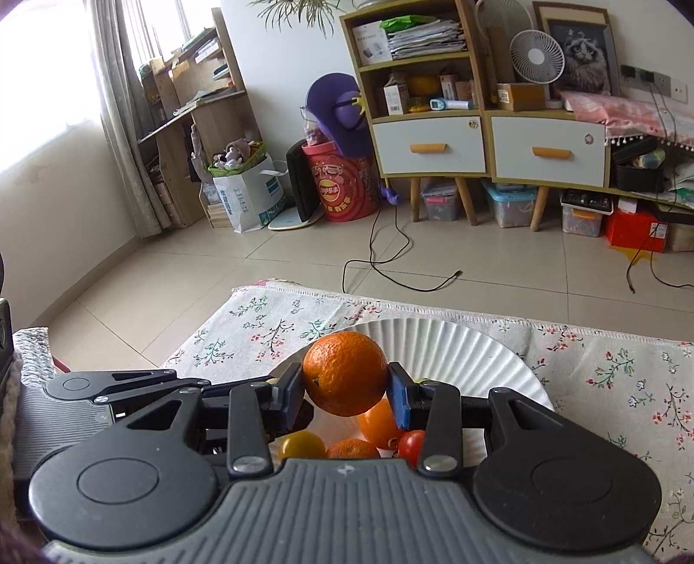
Let's figure out how wide the orange is.
=> Roughly 33 mm.
The orange is how far from the camera?
=> Roughly 118 mm.
